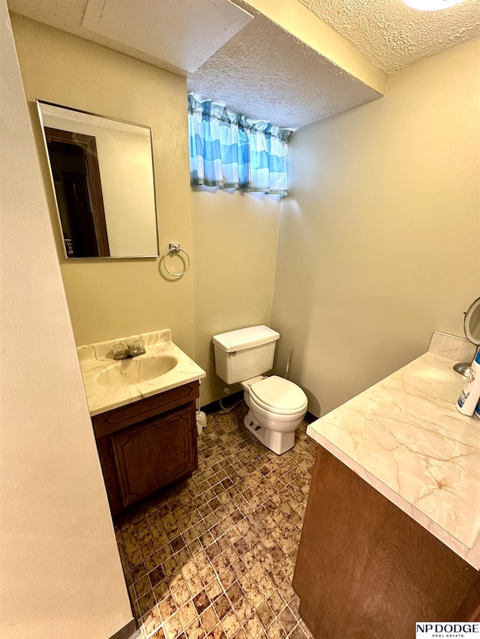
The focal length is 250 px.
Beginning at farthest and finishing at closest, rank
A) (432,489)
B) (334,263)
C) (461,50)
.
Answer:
1. (334,263)
2. (461,50)
3. (432,489)

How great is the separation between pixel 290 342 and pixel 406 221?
119cm

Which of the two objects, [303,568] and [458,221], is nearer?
[303,568]

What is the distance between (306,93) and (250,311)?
142cm

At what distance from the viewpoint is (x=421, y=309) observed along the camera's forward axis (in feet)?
4.46

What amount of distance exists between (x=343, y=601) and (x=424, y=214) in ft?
5.38

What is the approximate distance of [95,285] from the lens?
4.43ft

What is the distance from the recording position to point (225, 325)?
204 centimetres

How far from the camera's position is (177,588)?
3.66ft

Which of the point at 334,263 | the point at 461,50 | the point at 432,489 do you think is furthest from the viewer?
the point at 334,263

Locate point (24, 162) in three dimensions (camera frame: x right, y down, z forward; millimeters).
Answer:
(-426, -311, 497)

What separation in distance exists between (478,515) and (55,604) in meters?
1.19

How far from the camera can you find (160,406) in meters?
1.22

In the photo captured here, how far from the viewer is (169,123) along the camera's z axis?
52.0 inches

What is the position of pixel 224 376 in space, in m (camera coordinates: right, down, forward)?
(-0.12, 0.44, 1.94)

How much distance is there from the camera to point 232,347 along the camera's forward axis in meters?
1.84

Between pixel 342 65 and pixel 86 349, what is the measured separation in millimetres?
1837

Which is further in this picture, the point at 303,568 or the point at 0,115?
the point at 303,568

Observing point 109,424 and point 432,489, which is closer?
point 432,489

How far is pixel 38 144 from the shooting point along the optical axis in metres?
1.09

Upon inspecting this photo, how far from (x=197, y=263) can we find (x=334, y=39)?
1.26m

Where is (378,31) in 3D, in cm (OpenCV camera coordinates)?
(56, -118, 103)

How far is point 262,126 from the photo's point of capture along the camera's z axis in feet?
5.63
